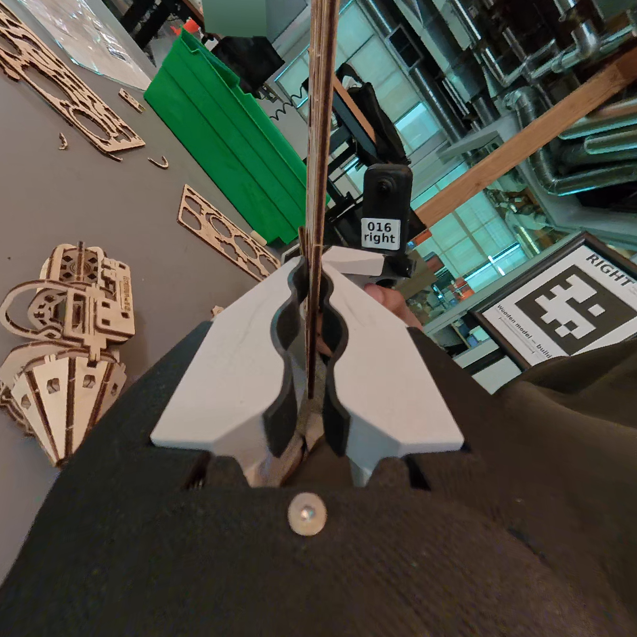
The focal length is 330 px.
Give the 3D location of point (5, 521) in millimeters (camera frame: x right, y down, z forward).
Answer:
(-107, 68, 115)

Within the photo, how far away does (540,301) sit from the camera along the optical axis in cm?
74.5

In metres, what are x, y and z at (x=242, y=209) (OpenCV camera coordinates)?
(-0.112, -0.163, 0.463)

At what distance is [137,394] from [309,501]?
1.80 inches

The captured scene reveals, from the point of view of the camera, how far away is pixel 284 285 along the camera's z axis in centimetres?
11.2

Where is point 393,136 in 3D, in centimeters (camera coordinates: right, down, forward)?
(36.0, -88.8, 150.5)

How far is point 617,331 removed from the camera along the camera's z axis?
26.12 inches

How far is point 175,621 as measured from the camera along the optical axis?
0.142 feet

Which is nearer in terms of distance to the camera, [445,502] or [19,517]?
[445,502]

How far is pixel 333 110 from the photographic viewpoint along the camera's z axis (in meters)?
1.576

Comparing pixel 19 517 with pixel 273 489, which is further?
pixel 19 517

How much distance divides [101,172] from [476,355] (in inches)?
127.17

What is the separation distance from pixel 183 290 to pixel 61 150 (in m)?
0.138

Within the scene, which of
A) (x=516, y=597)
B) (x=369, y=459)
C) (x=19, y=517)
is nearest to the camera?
(x=516, y=597)

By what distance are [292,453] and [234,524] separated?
0.222m

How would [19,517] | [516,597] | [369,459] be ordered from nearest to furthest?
[516,597] → [369,459] → [19,517]

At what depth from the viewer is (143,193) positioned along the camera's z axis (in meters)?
0.291

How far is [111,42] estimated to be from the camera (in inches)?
17.08

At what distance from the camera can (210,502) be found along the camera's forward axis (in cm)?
5.4

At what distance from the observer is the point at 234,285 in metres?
0.335

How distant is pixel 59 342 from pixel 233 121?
400 mm

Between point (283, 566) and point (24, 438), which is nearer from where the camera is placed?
point (283, 566)

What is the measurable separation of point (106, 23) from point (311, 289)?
0.657 metres
